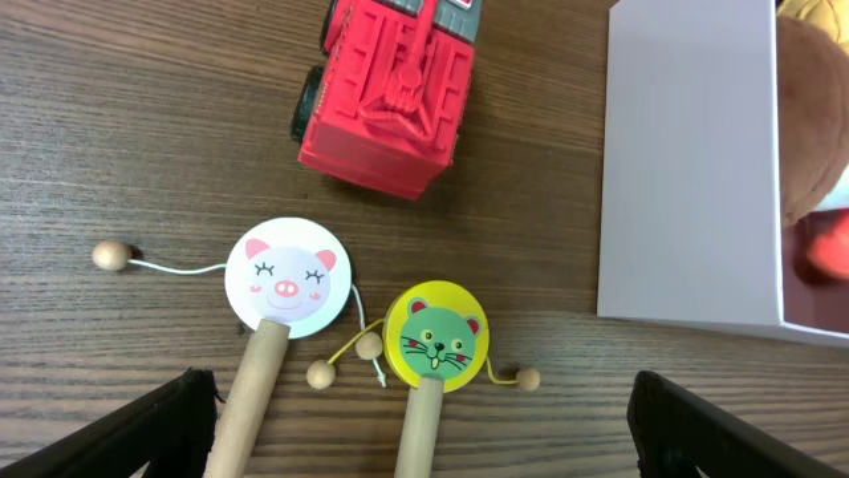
the brown plush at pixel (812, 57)/the red truck closer to jaws:
The red truck.
